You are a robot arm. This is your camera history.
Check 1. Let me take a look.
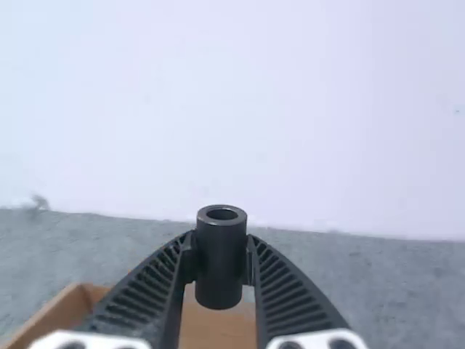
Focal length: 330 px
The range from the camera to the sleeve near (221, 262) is eleven centimetres.
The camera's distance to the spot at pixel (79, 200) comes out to forty-one centimetres.
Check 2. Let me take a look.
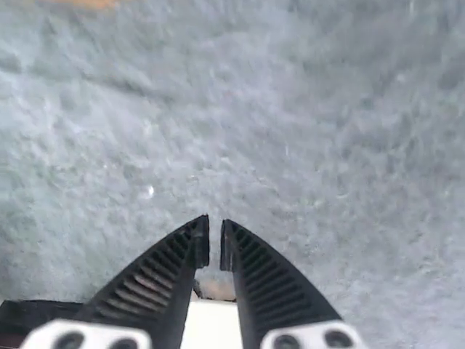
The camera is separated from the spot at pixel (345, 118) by eighteen centimetres.
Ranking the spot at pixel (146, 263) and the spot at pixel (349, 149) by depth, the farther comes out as the spot at pixel (349, 149).
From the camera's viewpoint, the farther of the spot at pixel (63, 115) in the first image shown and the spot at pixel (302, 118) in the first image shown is the spot at pixel (63, 115) in the first image shown.
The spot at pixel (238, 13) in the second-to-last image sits twenty-eight centimetres from the camera.
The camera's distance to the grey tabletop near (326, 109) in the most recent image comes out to eighteen centimetres.
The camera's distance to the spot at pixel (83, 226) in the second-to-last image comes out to thirty-nine centimetres.
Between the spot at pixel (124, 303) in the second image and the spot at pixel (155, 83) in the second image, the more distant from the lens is the spot at pixel (155, 83) in the second image.
